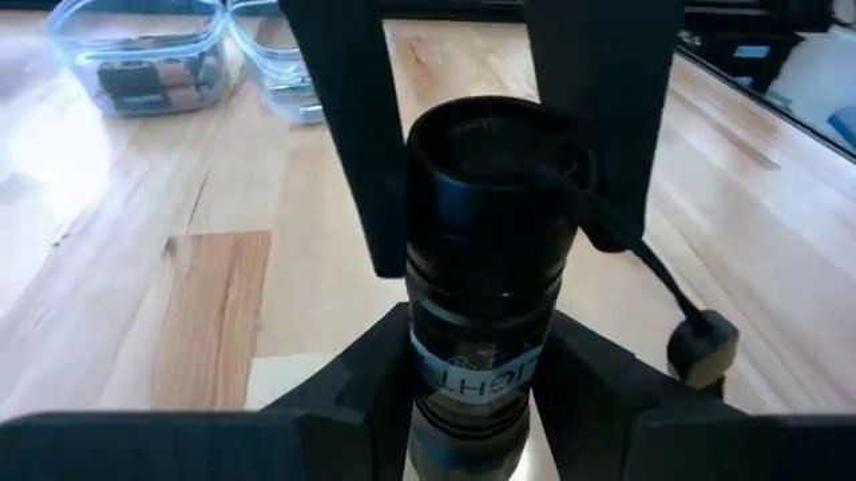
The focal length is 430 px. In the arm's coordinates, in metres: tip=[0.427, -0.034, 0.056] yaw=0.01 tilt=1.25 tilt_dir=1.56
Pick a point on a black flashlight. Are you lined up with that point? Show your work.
Black flashlight: pixel (488, 254)
Where the gripper would land if lowered vertically: (471, 319)
Error right in the image ≈ -0.004 m
Error up in the image ≈ -0.026 m (measured in the arm's xy plane; from this camera angle, the point appears above the landing spot)
Image right, in the arm's axes = (cos(yaw), sin(yaw)) = (cos(0.01), sin(0.01)) = (1.000, 0.010)
Image up, in the arm's axes = (-sin(yaw), cos(yaw)) = (-0.010, 1.000)
Move = error right × image right + error up × image up = -0.004 × (1.000, 0.010) + (-0.026) × (-0.010, 1.000) = (-0.004, -0.026) m
Target = tip + move = (0.427, -0.034) + (-0.004, -0.026) = (0.423, -0.060) m
Length of the move = √((-0.004)² + (-0.026)²) = 0.026 m
Lined up (within 0.02 m)? 0.026 ≥ 0.02, so no
